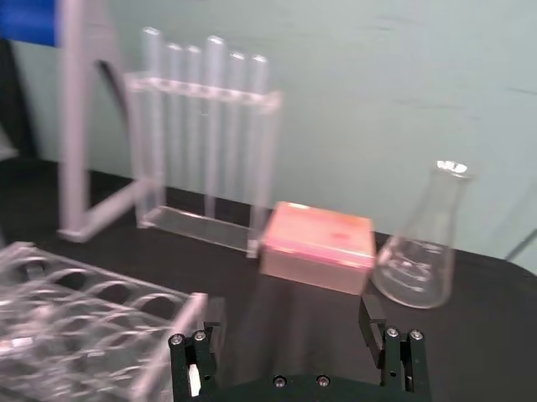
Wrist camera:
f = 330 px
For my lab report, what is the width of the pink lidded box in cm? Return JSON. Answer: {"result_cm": 11.7}
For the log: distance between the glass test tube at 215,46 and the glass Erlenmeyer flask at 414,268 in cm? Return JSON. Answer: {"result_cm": 30.0}
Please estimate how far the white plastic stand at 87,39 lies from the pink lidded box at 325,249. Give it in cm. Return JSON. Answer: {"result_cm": 32.1}
